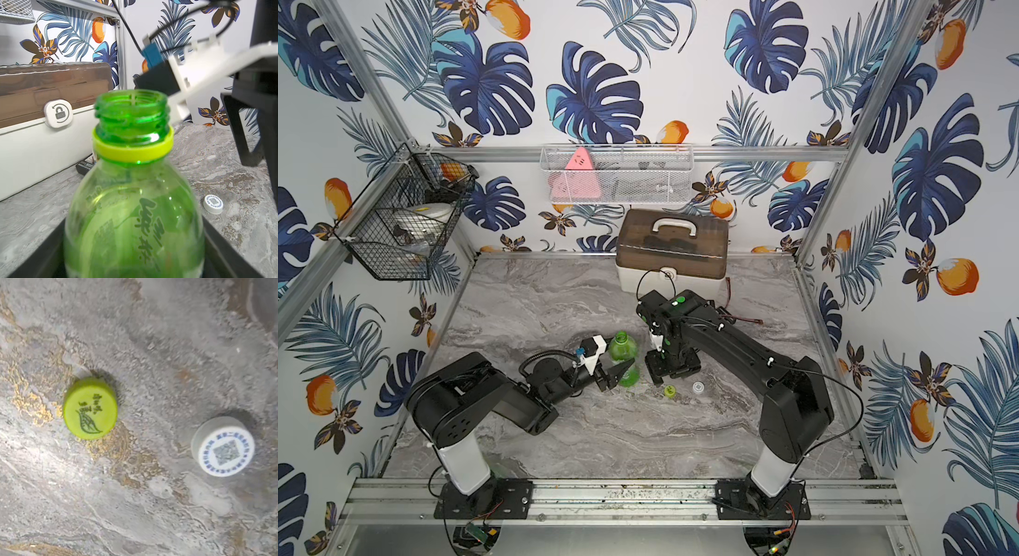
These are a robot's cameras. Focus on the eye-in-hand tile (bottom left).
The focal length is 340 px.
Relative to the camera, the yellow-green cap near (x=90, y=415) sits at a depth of 0.186 m.
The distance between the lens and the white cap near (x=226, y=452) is 0.208 m.
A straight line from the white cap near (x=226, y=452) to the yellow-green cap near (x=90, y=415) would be 0.078 m long.
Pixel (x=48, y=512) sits 0.216 m from the camera.
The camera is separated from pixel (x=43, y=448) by 0.201 m.
